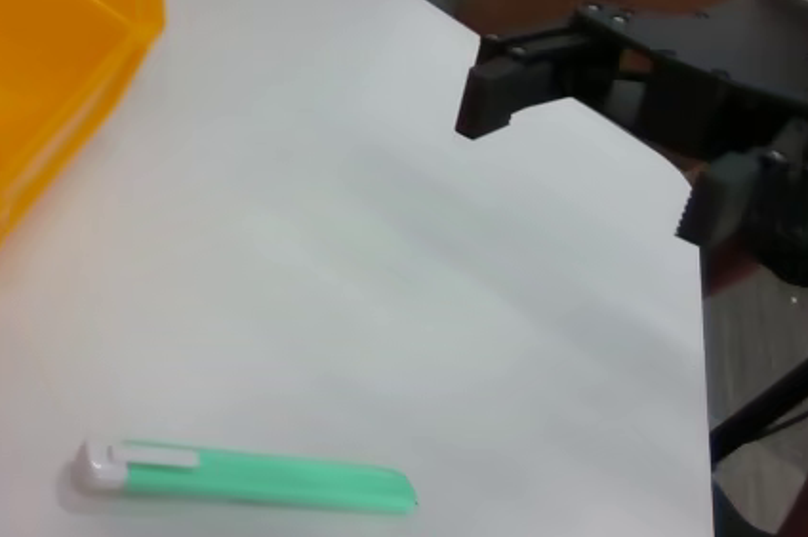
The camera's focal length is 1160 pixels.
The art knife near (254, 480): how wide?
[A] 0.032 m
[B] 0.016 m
[B]
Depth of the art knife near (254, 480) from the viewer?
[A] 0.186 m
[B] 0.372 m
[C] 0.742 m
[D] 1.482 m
[B]
